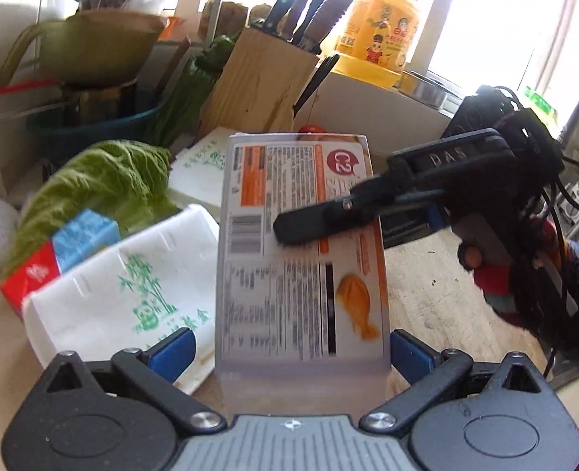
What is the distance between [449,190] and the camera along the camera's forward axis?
4.52 inches

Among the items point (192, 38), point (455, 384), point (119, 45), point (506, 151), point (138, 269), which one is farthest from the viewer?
point (192, 38)

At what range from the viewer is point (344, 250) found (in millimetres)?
129

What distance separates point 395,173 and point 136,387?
11.2 centimetres

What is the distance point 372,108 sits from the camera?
1.550ft

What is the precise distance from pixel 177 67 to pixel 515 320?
0.464 meters

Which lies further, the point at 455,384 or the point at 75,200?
the point at 75,200

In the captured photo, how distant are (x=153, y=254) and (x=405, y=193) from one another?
149 mm

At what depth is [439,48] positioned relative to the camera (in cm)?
50.1

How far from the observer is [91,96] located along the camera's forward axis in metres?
0.281

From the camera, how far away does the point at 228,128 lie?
0.383 metres

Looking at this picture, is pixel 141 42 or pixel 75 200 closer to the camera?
pixel 75 200

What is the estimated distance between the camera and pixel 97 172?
0.706ft

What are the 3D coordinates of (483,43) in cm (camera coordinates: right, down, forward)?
(45.8, -47.8, 49.2)

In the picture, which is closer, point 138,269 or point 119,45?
point 138,269

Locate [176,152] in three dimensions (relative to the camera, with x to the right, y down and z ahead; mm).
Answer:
(-151, -114, 372)

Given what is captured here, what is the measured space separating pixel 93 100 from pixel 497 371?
0.436 metres

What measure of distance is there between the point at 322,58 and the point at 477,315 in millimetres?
356

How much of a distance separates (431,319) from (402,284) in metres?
0.048

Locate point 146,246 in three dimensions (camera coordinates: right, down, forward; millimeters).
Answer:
(-91, 6, 174)

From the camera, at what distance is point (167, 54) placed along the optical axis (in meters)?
0.349

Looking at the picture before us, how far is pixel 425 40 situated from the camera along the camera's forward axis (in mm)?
471

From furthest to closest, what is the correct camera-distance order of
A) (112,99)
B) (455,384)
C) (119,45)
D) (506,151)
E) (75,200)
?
1. (112,99)
2. (119,45)
3. (75,200)
4. (506,151)
5. (455,384)
